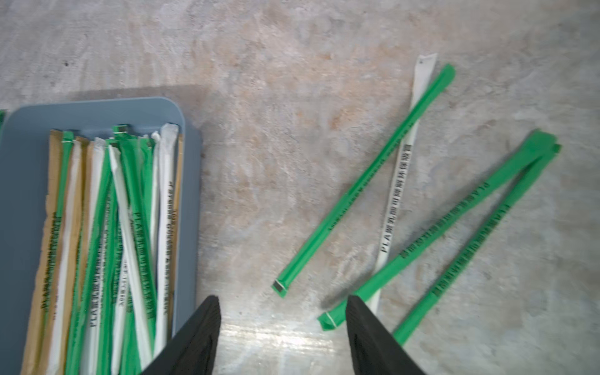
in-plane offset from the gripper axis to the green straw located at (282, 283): 0.6 cm to the left, 6.9 cm down
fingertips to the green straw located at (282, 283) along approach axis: 7.2 cm
